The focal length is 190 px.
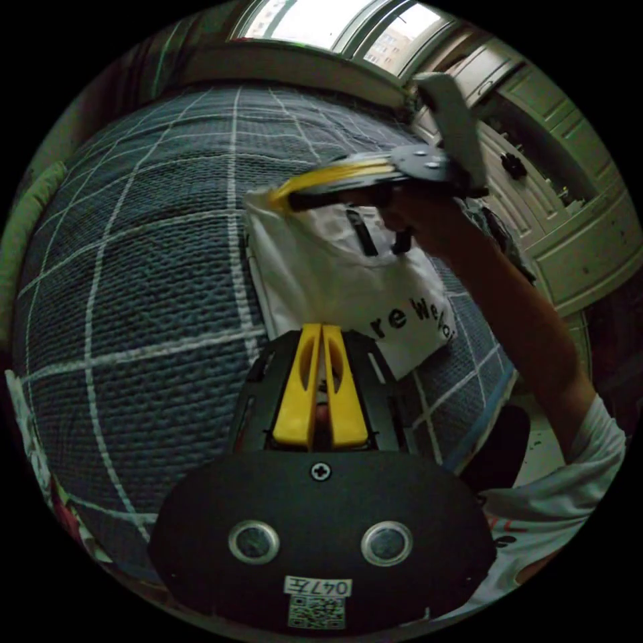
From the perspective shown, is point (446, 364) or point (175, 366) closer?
point (175, 366)

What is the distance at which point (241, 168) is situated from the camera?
0.23 m

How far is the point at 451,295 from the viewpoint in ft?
1.15

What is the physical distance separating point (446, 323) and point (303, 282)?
0.693 feet

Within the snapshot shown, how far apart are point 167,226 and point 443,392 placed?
0.45m

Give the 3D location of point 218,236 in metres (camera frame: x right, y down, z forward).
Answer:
(-0.123, -0.105, 0.184)

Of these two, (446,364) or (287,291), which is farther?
(446,364)

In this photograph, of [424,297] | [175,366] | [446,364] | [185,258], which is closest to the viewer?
[175,366]

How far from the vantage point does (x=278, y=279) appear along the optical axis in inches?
6.79

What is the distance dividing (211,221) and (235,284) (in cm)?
10.0

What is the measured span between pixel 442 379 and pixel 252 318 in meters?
0.28

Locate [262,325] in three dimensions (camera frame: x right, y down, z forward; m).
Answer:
(-0.059, -0.001, 0.177)

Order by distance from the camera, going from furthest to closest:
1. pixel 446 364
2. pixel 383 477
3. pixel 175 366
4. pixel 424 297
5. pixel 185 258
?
1. pixel 446 364
2. pixel 424 297
3. pixel 185 258
4. pixel 175 366
5. pixel 383 477

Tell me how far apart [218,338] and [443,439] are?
1.067 ft

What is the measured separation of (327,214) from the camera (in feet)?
0.69

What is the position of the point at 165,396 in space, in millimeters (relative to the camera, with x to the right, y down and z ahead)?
(-137, 61, 122)

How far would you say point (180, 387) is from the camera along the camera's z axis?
13.0 cm

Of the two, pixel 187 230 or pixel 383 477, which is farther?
pixel 187 230

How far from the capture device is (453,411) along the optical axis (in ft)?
0.80

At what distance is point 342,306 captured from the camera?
184mm

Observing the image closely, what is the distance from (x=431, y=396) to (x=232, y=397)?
0.26 m

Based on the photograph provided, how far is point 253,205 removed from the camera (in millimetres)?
173

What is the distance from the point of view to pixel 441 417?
0.23 m
